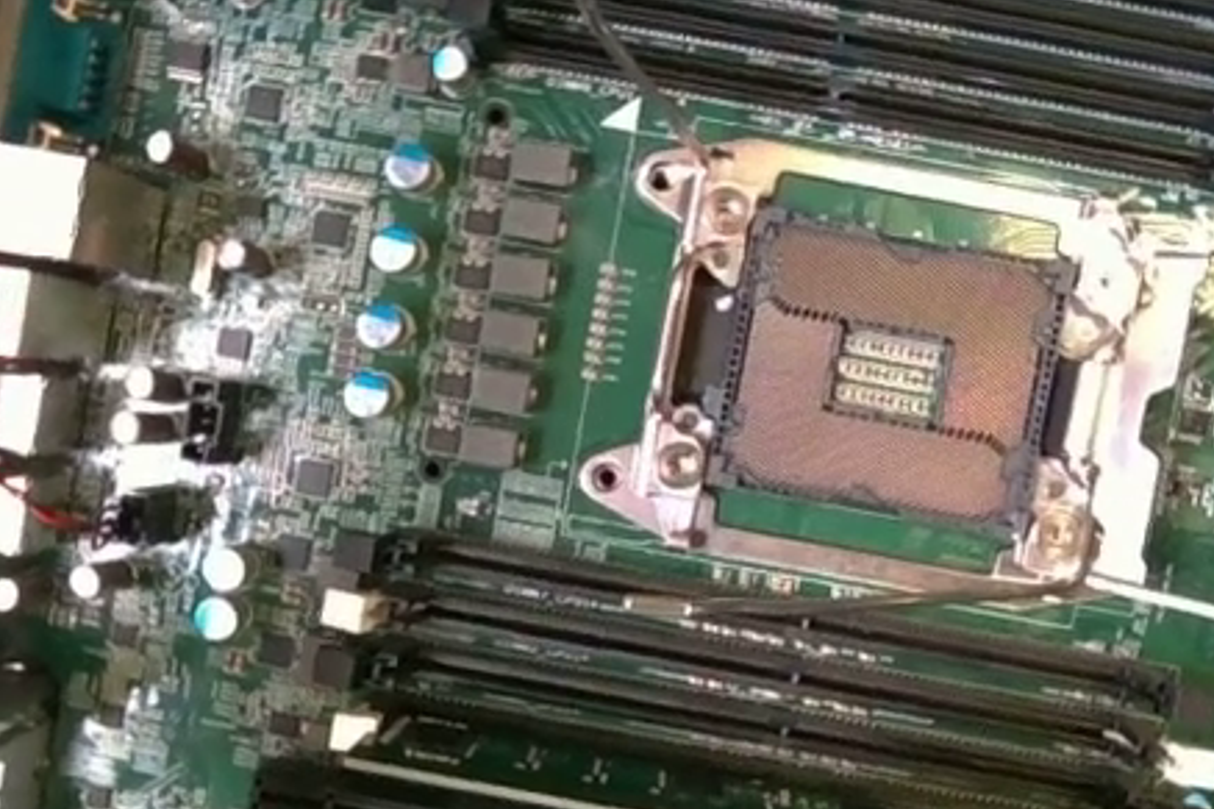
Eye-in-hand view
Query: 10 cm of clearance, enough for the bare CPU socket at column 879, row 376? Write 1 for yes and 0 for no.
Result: 1
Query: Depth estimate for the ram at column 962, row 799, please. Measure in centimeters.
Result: It's 20.3 cm away.
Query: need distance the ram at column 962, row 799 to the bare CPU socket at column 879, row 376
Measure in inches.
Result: Just about 3.2 in.
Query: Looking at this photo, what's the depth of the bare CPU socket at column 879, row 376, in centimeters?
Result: 20.2 cm, roughly.
